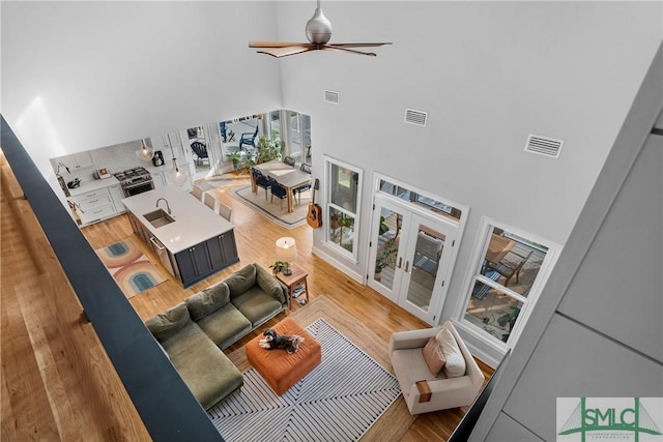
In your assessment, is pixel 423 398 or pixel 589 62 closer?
pixel 589 62

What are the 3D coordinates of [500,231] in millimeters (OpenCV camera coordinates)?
(2049, 125, 4082)

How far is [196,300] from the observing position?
498cm

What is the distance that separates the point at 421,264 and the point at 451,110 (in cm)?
235

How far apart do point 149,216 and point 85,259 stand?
6952 mm

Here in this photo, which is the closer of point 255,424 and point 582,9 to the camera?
point 582,9

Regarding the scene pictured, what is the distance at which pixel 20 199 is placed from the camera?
4.58 ft

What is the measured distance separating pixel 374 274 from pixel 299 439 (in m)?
2.82

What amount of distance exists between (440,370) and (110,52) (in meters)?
5.76

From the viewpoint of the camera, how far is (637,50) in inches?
102

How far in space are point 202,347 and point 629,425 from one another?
182 inches

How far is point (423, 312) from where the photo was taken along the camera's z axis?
17.6 feet

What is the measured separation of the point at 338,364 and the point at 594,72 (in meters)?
4.38

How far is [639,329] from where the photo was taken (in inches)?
29.8

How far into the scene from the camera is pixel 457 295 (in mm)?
4754

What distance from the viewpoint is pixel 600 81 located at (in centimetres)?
280

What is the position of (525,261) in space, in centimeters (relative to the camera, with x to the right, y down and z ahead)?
(233, 48, 405)

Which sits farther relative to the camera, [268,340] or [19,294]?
[268,340]

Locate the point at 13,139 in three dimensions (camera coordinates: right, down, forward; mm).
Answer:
(-1700, -438, 1807)

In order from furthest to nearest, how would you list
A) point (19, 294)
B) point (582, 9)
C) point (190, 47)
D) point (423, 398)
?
1. point (190, 47)
2. point (423, 398)
3. point (582, 9)
4. point (19, 294)

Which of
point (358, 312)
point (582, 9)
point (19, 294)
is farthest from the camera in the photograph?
point (358, 312)

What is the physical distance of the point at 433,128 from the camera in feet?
13.3

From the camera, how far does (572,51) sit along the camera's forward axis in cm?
286
